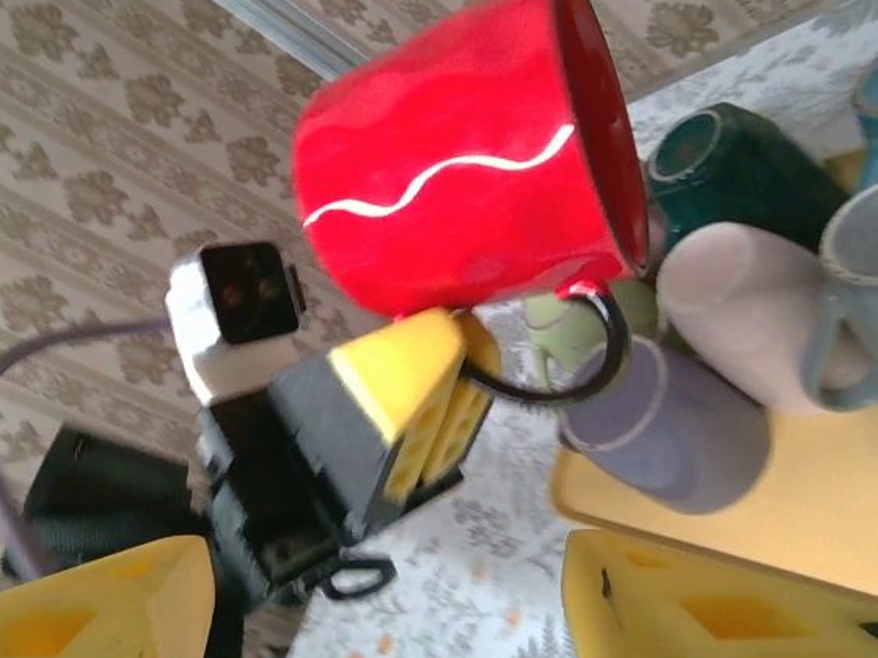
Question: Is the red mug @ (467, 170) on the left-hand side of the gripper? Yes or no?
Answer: no

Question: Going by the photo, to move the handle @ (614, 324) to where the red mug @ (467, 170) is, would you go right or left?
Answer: left

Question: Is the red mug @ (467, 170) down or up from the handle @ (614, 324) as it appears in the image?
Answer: up

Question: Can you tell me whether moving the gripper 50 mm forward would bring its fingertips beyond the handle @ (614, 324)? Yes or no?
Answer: no

